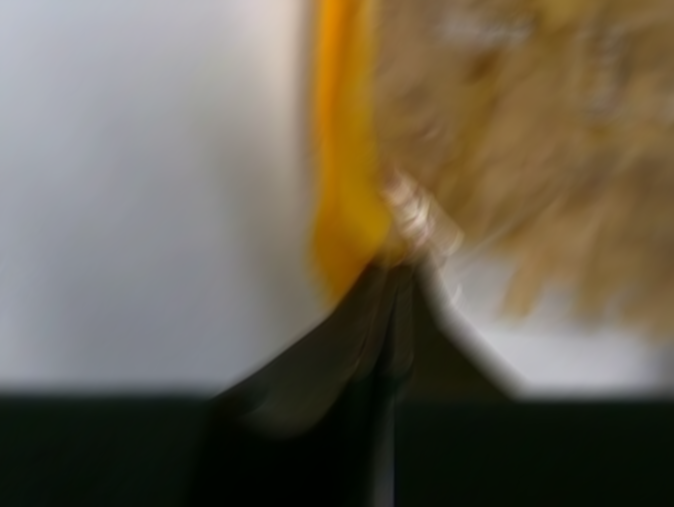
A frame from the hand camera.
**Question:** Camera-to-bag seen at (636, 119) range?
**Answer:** 0.118 meters

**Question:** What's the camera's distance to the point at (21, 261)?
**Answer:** 0.150 meters

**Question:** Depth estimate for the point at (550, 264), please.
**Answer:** 0.149 meters

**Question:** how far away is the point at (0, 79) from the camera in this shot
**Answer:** 0.137 meters

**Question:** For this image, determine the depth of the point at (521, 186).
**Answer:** 0.138 meters

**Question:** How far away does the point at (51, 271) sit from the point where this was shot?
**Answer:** 0.153 meters

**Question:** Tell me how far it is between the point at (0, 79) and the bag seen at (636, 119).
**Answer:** 0.121 meters

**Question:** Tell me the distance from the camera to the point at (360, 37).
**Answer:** 0.131 meters

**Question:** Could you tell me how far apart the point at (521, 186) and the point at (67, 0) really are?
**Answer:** 0.097 meters

